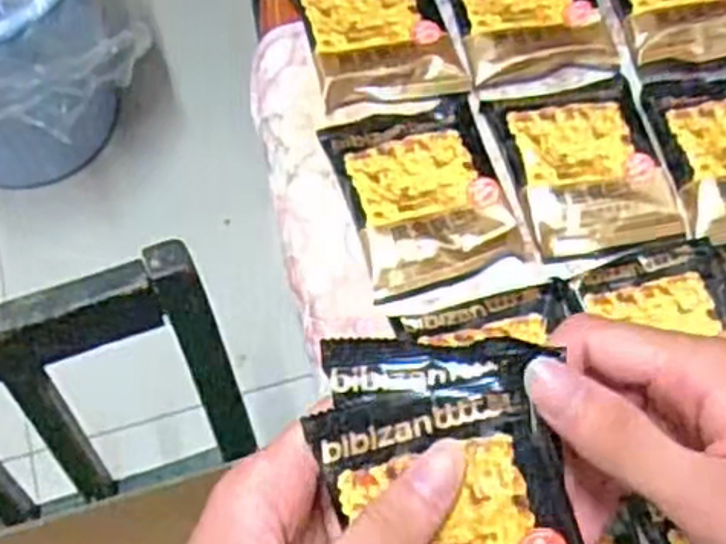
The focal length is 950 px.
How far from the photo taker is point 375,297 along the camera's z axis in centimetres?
42.7

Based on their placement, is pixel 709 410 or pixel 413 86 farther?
pixel 413 86

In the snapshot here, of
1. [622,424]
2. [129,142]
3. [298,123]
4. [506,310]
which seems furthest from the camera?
[129,142]

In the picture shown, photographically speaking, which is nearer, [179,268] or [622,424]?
[622,424]

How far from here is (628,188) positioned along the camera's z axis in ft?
1.482

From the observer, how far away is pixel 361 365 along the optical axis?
0.312 m

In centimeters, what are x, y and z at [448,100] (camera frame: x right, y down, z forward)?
(4.3, -8.7, 48.1)

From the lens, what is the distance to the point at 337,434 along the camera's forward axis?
0.307 meters

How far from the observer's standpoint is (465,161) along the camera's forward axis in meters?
0.453

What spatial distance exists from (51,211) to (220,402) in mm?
556

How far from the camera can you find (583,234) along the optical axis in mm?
445

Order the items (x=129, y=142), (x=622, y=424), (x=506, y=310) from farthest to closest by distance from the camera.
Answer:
(x=129, y=142) → (x=506, y=310) → (x=622, y=424)

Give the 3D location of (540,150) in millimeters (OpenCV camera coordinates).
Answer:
(86, -59, 459)

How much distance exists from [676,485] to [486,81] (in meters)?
0.265

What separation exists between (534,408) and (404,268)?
14.8 centimetres

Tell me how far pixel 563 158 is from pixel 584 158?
0.011 m

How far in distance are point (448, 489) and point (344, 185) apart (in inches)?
7.83

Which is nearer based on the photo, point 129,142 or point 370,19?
point 370,19

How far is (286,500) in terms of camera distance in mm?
296

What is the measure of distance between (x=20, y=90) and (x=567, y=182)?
1.693ft

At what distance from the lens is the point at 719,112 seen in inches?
18.64

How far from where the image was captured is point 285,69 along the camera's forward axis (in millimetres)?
487

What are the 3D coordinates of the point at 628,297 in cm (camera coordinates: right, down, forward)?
(11.9, 1.1, 42.1)
